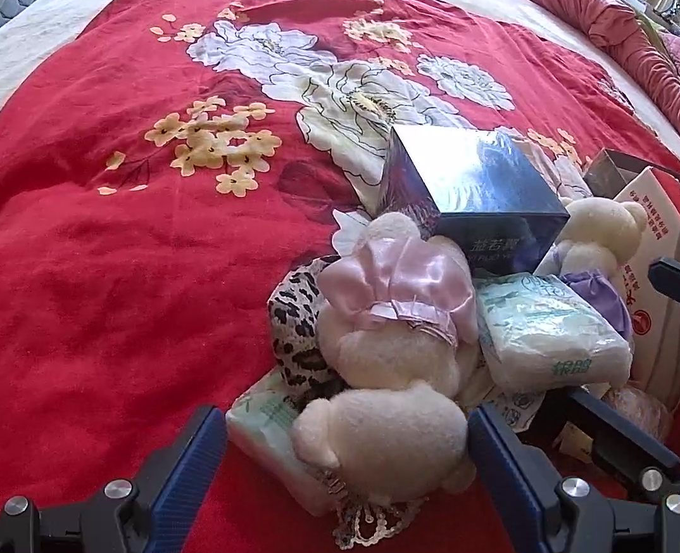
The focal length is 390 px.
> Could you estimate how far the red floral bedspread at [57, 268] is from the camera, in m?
Looks like 0.158 meters.
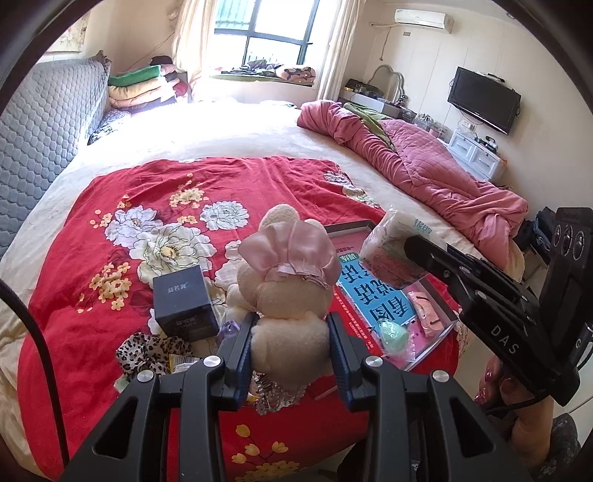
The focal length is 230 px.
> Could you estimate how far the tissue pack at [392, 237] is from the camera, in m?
Looks like 0.149 meters.
